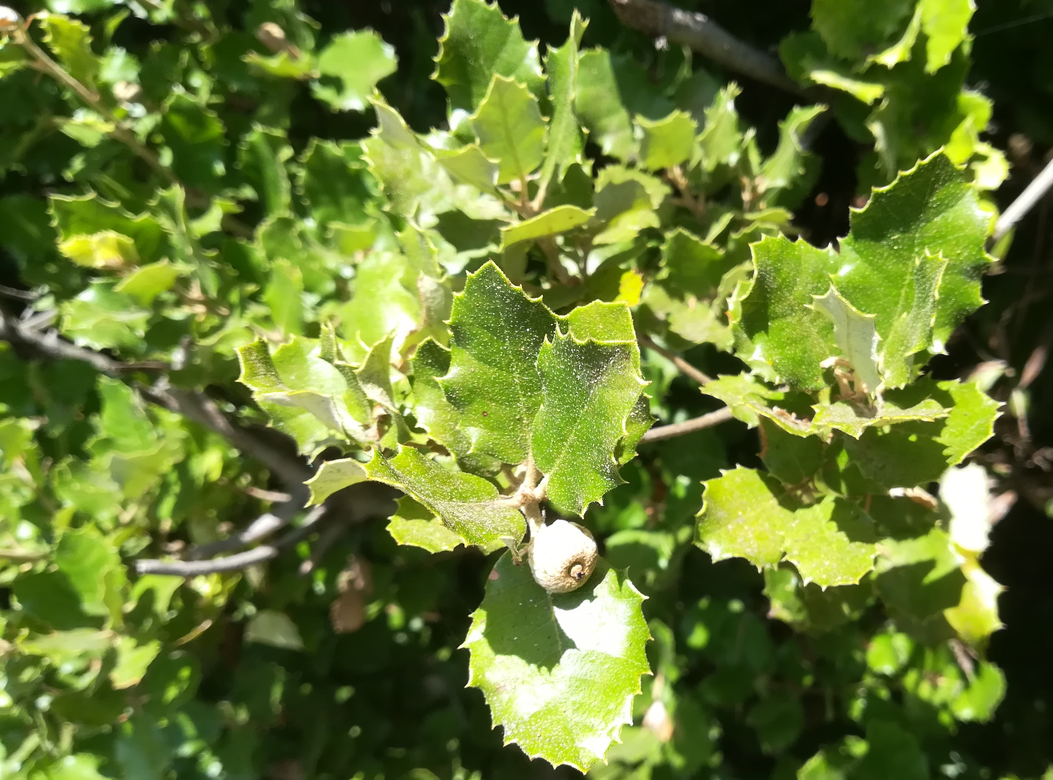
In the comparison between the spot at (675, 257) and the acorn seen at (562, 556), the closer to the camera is the acorn seen at (562, 556).
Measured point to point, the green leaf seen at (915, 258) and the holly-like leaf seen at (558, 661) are 7.2cm apart.
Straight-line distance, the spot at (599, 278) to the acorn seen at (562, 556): 5.9cm.
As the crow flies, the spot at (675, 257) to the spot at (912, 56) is 5.4cm.
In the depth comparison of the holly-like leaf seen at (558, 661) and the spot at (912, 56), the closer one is the holly-like leaf seen at (558, 661).
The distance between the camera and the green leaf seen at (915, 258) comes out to 12.7cm.
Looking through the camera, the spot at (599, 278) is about 15.7cm away.
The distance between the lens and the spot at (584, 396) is 11.1cm.
